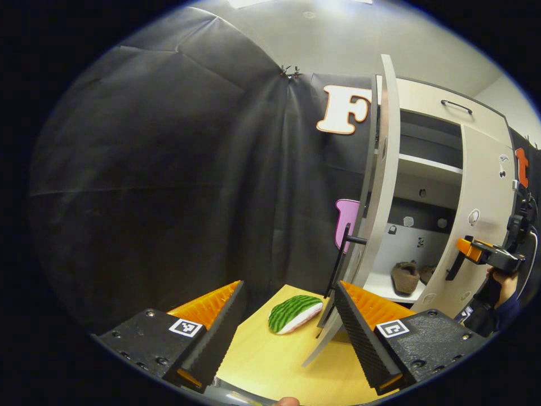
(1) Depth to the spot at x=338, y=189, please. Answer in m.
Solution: I'd say 0.744 m.
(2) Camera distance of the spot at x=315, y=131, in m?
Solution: Around 0.766 m.
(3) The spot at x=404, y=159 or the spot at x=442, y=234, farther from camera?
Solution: The spot at x=442, y=234.
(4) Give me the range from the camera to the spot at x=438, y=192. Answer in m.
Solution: I'd estimate 0.460 m.
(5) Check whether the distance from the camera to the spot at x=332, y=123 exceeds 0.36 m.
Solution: yes
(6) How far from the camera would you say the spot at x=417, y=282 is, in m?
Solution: Estimated at 0.353 m.
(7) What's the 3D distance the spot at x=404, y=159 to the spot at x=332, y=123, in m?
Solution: About 0.457 m, straight-line.
